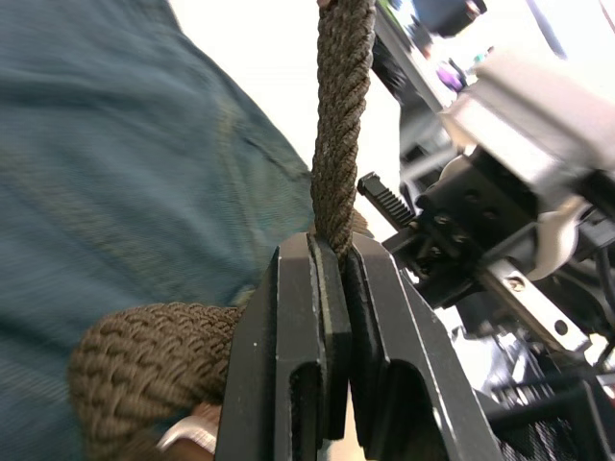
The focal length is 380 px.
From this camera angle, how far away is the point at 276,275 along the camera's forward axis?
72 millimetres

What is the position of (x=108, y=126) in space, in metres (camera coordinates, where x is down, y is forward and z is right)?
(-0.053, 0.196, -0.102)

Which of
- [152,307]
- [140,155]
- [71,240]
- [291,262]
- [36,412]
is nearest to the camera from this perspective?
[291,262]

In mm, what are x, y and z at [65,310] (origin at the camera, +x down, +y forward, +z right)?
(31, 142, -90)

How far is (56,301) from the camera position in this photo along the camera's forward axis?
0.141 meters

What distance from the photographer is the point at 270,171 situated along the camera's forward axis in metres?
0.286

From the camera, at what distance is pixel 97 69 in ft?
0.676

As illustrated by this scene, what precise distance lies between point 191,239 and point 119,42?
135 millimetres

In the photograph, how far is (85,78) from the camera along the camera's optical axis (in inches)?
7.71

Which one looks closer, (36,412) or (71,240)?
(36,412)

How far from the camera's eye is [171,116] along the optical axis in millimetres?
233

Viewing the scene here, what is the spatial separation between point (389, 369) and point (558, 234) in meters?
0.104

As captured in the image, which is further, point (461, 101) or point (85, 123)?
point (85, 123)

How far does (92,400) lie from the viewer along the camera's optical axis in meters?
0.080

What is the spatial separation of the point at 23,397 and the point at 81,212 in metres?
0.076

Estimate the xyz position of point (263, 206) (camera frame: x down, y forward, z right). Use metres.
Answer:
(-0.015, 0.259, -0.029)

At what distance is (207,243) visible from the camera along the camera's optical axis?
0.206 metres

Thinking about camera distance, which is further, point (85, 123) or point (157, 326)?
point (85, 123)

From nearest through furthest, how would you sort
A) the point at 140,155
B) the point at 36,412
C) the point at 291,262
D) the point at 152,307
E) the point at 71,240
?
the point at 291,262 → the point at 152,307 → the point at 36,412 → the point at 71,240 → the point at 140,155

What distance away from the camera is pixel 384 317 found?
0.204 ft

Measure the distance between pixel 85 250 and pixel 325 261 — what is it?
0.127 meters

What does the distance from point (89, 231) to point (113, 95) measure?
85mm

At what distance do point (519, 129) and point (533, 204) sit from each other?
1.34 inches
